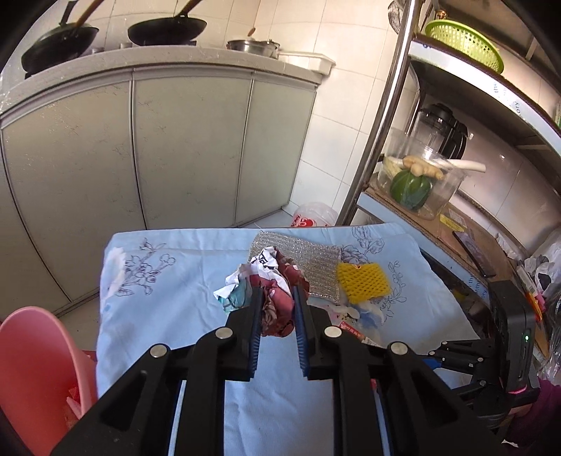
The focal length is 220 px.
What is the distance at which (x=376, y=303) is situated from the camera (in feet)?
0.88

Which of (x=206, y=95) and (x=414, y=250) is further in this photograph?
(x=206, y=95)

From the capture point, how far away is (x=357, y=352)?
6.4 centimetres

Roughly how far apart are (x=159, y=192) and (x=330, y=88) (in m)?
0.81

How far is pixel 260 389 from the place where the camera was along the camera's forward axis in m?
0.17

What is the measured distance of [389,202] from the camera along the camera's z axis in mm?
438

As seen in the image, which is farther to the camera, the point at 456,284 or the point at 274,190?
the point at 274,190

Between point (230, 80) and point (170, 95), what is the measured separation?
20.0 centimetres

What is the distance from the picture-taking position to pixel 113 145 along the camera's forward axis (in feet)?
1.30

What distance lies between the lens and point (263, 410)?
14.9 centimetres

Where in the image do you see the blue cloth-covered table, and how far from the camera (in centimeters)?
(168, 309), 20.1 centimeters

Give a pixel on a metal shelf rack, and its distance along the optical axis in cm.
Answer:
(378, 119), 37.7 cm

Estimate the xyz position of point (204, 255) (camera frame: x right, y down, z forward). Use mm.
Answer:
(-94, 22, 263)

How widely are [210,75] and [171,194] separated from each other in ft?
1.30

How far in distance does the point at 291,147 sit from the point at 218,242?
2.615 feet

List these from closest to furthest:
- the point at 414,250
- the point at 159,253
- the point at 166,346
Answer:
the point at 166,346 → the point at 159,253 → the point at 414,250

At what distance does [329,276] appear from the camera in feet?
0.91

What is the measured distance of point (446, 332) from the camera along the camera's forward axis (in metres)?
0.24

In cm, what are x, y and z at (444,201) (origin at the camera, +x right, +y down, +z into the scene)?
(39.8, -8.8, 40.2)
